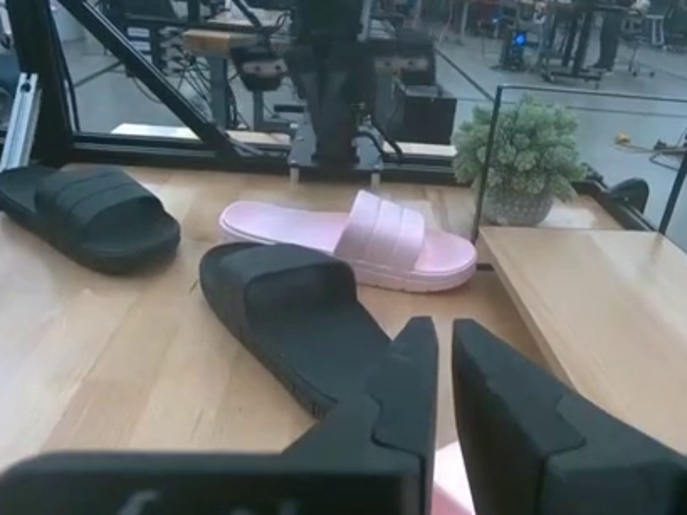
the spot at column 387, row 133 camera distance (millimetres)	774
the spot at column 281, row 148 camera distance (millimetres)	789
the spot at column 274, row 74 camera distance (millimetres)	517
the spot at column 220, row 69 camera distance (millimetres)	2328
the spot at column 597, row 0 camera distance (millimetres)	4241
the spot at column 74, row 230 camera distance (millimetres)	500
